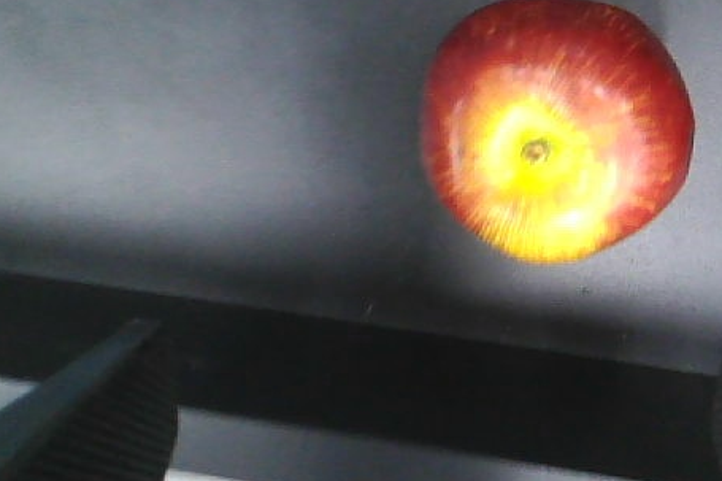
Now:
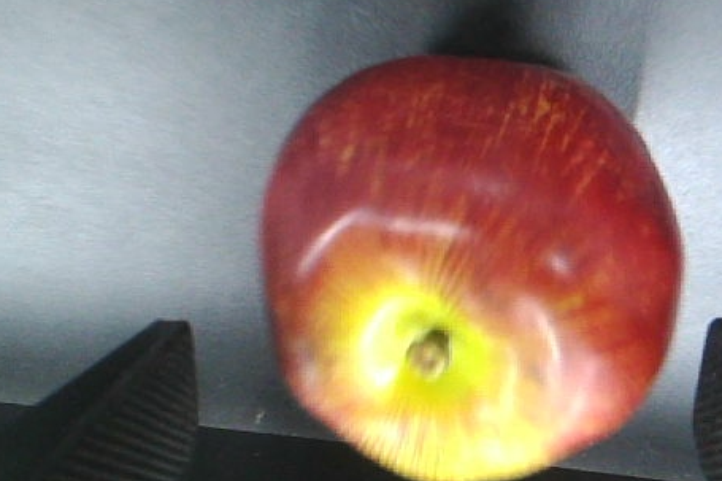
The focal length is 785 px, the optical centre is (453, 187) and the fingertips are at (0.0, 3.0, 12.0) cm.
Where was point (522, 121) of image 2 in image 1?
[597, 14]
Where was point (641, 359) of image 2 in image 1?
[668, 157]
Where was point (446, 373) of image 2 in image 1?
[546, 162]
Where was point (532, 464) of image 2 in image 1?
[595, 236]
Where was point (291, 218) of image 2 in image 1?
[453, 68]
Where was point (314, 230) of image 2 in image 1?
[469, 72]
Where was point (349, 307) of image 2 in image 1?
[489, 118]
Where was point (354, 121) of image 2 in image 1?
[494, 16]
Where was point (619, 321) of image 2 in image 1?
[655, 128]
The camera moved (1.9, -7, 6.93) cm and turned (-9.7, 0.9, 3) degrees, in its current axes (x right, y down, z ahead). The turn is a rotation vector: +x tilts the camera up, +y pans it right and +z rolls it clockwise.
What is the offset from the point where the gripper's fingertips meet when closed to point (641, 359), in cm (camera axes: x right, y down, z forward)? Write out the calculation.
Match in image 1: (668, 157)
Lens distortion: small
Without the rotation = (668, 157) rotated by (9.7, -0.9, -3) degrees = (654, 11)
Disparity in y = 11 − 359 = -348 px
Pixels from centre = 11 − 187 = -176 px
Depth = (focal length × move down − pixels from centre × move ahead) / disparity = (785 × (-7) − (-176) × 6.93) / (-348) = (-5495 − (-1219.68)) / (-348) = -4275.32 / (-348) = 12.3 cm
Right of the camera = (x − centre x) × depth / focal length = (641 − 453) × 12.3 / 785 = 2.9 cm
Down from the camera = (y − centre y) × depth / focal length = (359 − 187) × 12.3 / 785 = 2.7 cm
Offset = (right, down, depth) − fingertips = (2.9, 2.7, 12.3) − (0.0, 3.0, 12.0) = (2.9, -0.3, 0.3) cm
Between the fingers? maybe
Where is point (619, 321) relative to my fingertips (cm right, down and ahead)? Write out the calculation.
Match in image 1: (655, 128)
Lens distortion: small
Without the rotation = (655, 128) rotated by (9.7, -0.9, -3) degrees = (641, -19)
Disparity in y = -19 − 321 = -340 px
Pixels from centre = -19 − 187 = -206 px
Depth = (focal length × move down − pixels from centre × move ahead) / disparity = (785 × (-7) − (-206) × 6.93) / (-340) = (-5495 − (-1427.58)) / (-340) = -4067.42 / (-340) = 12.0 cm
Right of the camera = (x − centre x) × depth / focal length = (619 − 453) × 12.0 / 785 = 2.5 cm
Down from the camera = (y − centre y) × depth / focal length = (321 − 187) × 12.0 / 785 = 2.0 cm
Offset = (right, down, depth) − fingertips = (2.5, 2.0, 12.0) − (0.0, 3.0, 12.0) = (2.5, -1.0, 0.0) cm
Between the fingers? maybe
